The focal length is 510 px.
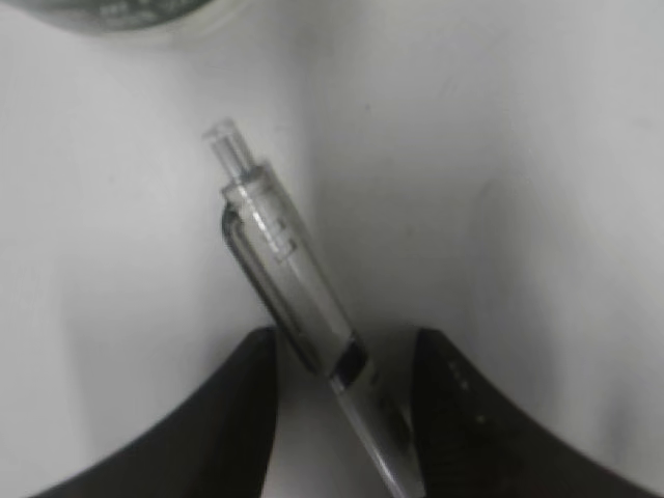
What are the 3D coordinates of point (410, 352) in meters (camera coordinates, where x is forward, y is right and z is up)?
(0.116, 0.018, -0.028)

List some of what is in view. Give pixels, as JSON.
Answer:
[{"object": "bottle", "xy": [136, 14]}]

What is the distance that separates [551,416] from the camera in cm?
12.0

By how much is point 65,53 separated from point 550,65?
97mm

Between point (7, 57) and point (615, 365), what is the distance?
146mm

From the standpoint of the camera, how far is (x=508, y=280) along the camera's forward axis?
11.3cm

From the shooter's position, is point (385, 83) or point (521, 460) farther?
point (385, 83)

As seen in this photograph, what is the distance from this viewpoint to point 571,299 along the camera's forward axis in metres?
0.113

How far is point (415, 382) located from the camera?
112 mm

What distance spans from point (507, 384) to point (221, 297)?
0.225 feet

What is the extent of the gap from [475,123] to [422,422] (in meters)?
0.063

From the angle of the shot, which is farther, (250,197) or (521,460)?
(250,197)

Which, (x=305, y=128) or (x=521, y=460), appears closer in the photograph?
(x=521, y=460)

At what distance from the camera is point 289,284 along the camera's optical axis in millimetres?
111

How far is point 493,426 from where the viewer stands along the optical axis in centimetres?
7.8

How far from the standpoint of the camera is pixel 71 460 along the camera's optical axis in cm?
12.4

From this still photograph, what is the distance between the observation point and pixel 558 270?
0.367 feet

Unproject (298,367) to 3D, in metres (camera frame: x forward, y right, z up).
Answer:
(0.118, -0.008, -0.032)
